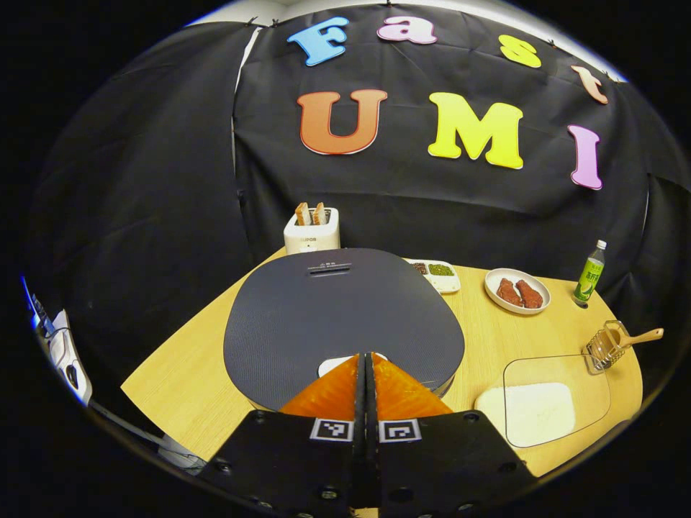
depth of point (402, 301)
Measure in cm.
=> It's roughly 19.7cm from the lens.
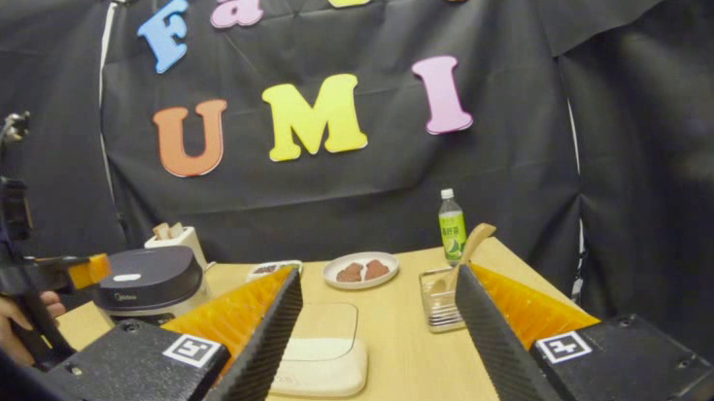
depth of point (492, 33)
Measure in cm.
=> It's roughly 90.6cm from the lens.
